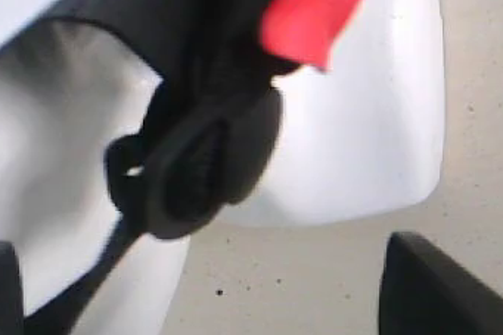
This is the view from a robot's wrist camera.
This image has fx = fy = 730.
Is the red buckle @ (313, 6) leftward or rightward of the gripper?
Right.

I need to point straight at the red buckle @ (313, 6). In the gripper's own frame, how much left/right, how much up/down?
1.9 centimetres right, 4.4 centimetres up.

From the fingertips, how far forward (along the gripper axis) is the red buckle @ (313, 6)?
1.4 centimetres.

